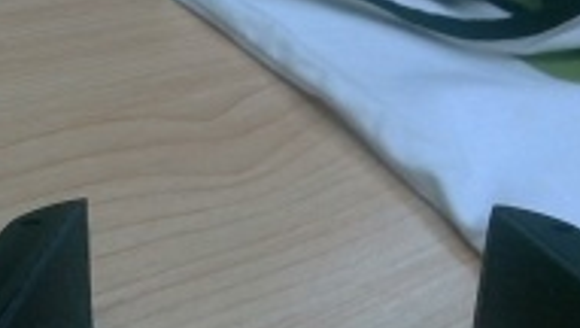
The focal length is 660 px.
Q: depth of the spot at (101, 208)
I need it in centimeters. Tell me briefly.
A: Measured from the camera, the spot at (101, 208) is 16.7cm away.
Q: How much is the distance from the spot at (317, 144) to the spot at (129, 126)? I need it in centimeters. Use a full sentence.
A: The real-world distance between the spot at (317, 144) and the spot at (129, 126) is approximately 5.6cm.
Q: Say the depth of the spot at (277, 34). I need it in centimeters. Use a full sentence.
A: The camera sees the spot at (277, 34) at a depth of 22.8cm.
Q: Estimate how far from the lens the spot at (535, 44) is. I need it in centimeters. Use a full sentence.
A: The z-distance from the camera to the spot at (535, 44) is 23.8cm.
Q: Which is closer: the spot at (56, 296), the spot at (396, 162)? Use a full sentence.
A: Checking the spot at (56, 296) against the spot at (396, 162), the one with less depth is the spot at (56, 296).
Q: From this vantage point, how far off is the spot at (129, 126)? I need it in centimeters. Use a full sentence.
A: Relative to the camera, the spot at (129, 126) sits at a depth of 19.4cm.
